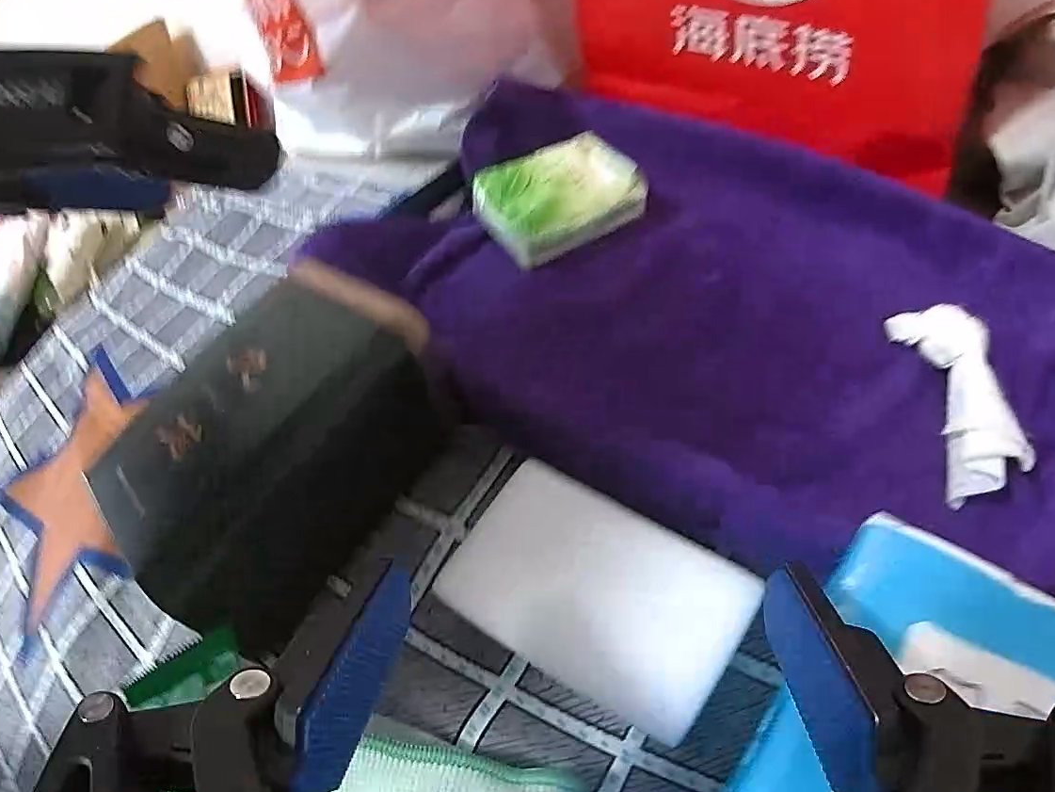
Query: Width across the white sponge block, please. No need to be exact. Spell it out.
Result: Two inches.
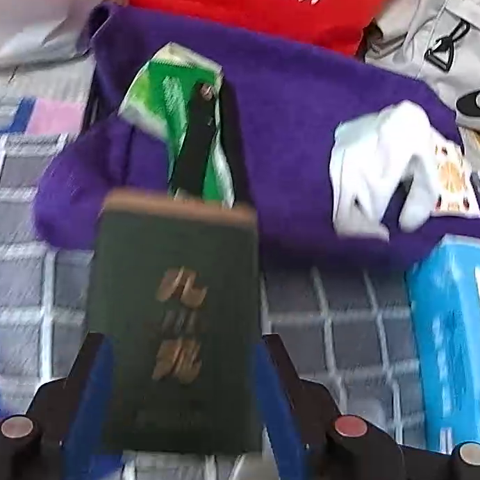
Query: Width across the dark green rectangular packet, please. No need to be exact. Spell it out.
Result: Three inches.
